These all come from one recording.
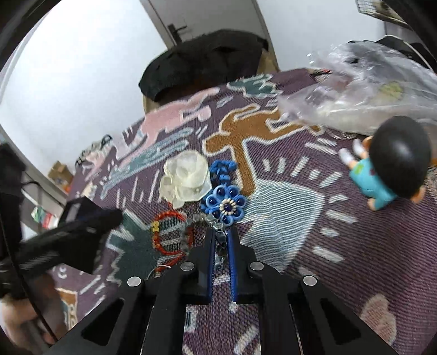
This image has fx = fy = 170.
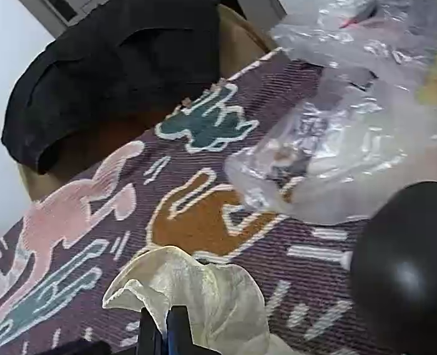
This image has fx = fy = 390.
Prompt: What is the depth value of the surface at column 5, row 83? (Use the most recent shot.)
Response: 149 centimetres.

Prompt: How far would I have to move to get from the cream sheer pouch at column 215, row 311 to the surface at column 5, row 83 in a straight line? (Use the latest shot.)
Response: 170 centimetres.

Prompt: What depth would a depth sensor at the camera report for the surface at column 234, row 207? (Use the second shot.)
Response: 30 centimetres.

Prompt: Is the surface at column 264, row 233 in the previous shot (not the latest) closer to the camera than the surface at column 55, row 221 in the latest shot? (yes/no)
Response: Yes.

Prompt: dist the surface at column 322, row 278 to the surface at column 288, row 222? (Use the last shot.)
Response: 6 centimetres.

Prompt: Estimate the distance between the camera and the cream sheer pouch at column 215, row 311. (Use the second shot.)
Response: 14 centimetres.

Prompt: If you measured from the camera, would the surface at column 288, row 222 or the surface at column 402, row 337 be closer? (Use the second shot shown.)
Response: The surface at column 402, row 337.

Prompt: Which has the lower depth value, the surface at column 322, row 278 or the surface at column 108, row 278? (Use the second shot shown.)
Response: The surface at column 322, row 278.

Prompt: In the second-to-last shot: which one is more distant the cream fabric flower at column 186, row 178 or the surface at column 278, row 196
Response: The cream fabric flower at column 186, row 178.

